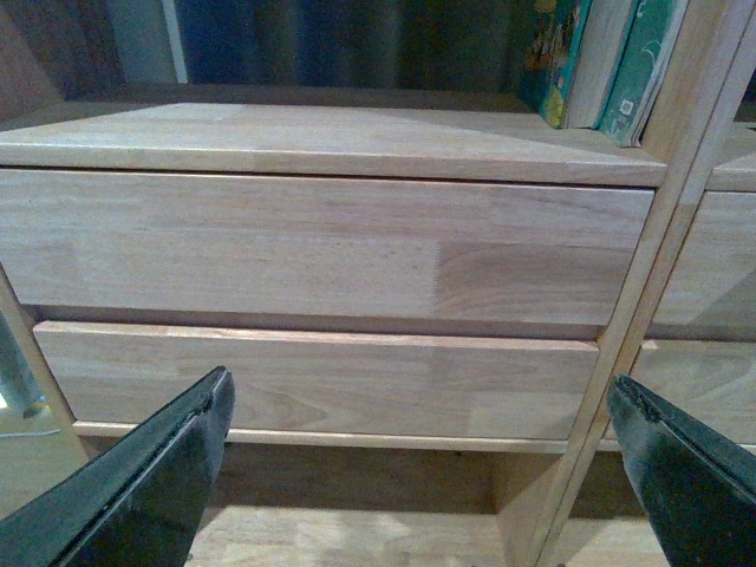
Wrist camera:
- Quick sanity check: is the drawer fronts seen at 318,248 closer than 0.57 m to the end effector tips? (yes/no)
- Yes
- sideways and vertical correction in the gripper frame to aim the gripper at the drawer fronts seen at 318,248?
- Left: 0.060 m, down: 0.104 m
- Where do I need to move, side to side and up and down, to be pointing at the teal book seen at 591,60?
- Right: 0.179 m, up: 0.039 m
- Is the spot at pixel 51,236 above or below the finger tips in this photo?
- Above
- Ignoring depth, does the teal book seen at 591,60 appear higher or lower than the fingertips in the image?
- Higher
